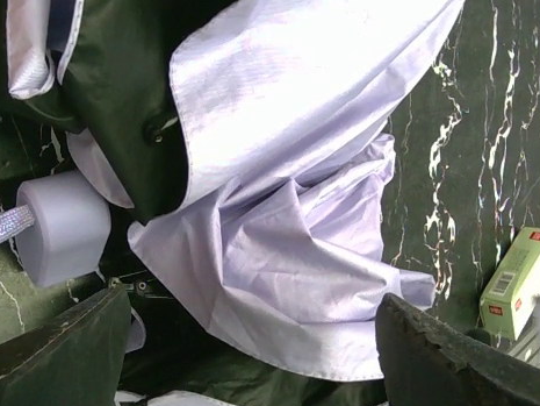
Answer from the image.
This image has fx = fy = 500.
<question>Estimate how far from the lens the round handle @ (63,232) is.</question>
<answer>about 0.163 metres</answer>
<question>Depth of the small green box @ (518,283) from the viewer?</question>
<answer>about 0.496 metres</answer>
<question>Pixel (474,161) farther than pixel (207,132) by?</question>
<answer>about 0.308 metres</answer>
<question>How far off is pixel (275,147) from whoever took this picture?</question>
<answer>about 0.171 metres</answer>
<question>From this vantage point, how far off is pixel (458,235)?</question>
<answer>about 0.456 metres</answer>
<question>Which of these is closer to the viewer: pixel (446,169) or pixel (209,48)?</question>
<answer>pixel (209,48)</answer>
